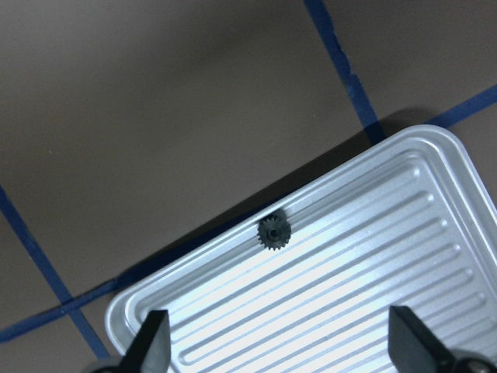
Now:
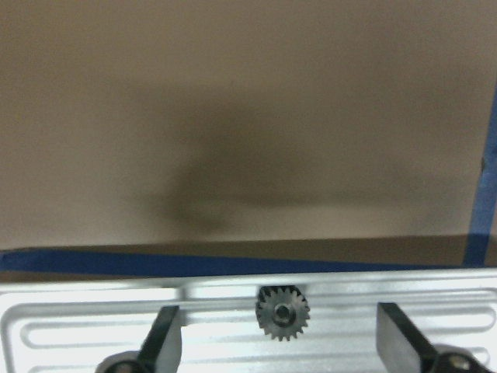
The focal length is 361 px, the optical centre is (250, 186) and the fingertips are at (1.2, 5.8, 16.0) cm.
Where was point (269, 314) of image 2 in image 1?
[265, 238]
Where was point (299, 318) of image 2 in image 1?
[283, 233]
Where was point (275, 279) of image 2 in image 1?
[263, 213]
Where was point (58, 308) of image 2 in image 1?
[159, 294]
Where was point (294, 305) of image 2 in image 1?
[277, 226]
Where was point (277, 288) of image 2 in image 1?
[264, 221]
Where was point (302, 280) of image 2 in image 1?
[278, 206]
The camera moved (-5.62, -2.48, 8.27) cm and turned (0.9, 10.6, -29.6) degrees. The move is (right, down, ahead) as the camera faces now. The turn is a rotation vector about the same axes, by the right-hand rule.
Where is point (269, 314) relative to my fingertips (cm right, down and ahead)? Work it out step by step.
Same point in image 1: (265, 238)
Lens distortion: small
With the camera's turn undone = (265, 238) rotated by (-0.9, -10.6, 29.6) degrees = (171, 228)
Disparity in x = 171 - 269 = -98 px
Pixels from centre = 171 - 250 = -79 px
Depth = (focal length × move right - pixels from centre × move ahead) / disparity = (361 × (-5.62) - (-79) × 8.27) / (-98) = (-2028.82 - (-653.33)) / (-98) = -1375.49 / (-98) = 14.0 cm
Right of the camera = (x - centre x) × depth / focal length = (269 - 250) × 14.0 / 361 = 0.7 cm
Down from the camera = (y - centre y) × depth / focal length = (314 - 186) × 14.0 / 361 = 5.0 cm
From the fingertips = (right, down, depth) - fingertips = (0.7, 5.0, 14.0) - (1.2, 5.8, 16.0) = (-0.5, -0.8, -2.0) cm
If I closed now, would that point be between the fingertips? yes
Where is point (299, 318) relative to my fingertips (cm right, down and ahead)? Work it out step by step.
Same point in image 1: (283, 233)
Lens distortion: small
With the camera's turn undone = (283, 233) rotated by (-0.9, -10.6, 29.6) degrees = (190, 232)
Disparity in x = 190 - 299 = -109 px
Pixels from centre = 190 - 250 = -60 px
Depth = (focal length × move right - pixels from centre × move ahead) / disparity = (361 × (-5.62) - (-60) × 8.27) / (-109) = (-2028.82 - (-496.2)) / (-109) = -1532.62 / (-109) = 14.1 cm
Right of the camera = (x - centre x) × depth / focal length = (299 - 250) × 14.1 / 361 = 1.9 cm
Down from the camera = (y - centre y) × depth / focal length = (318 - 186) × 14.1 / 361 = 5.2 cm
From the fingertips = (right, down, depth) - fingertips = (1.9, 5.2, 14.1) - (1.2, 5.8, 16.0) = (0.7, -0.6, -1.9) cm
If I closed now, would that point be between the fingertips? yes
